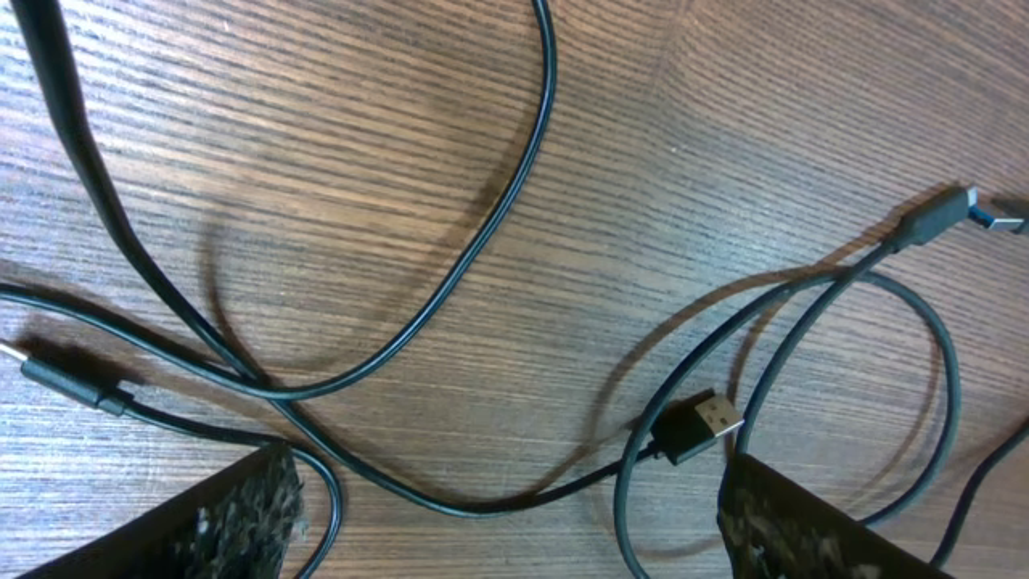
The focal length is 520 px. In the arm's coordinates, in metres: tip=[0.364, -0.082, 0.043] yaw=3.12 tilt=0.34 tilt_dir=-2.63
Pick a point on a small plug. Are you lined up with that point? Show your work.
Small plug: at (701, 418)
Where the gripper would land: (455, 355)
Gap right in the picture: about 0.081 m
Gap up in the picture: about -0.030 m
Picture right, in the arm's axes = (cos(yaw), sin(yaw)) = (cos(3.12), sin(3.12)) = (-1.000, 0.022)
Picture up, in the arm's axes = (-sin(yaw), cos(yaw)) = (-0.022, -1.000)
Move = gap right * picture right + gap up * picture up = 0.081 * (-1.000, 0.022) + (-0.030) * (-0.022, -1.000) = (-0.080, 0.032) m
New position = tip + move = (0.364, -0.082) + (-0.080, 0.032) = (0.284, -0.050) m
Distance to move = sqrt((-0.080)^2 + 0.032^2) = 0.086 m
Lined up (within 0.02 m)? 0.086 >= 0.02, so no
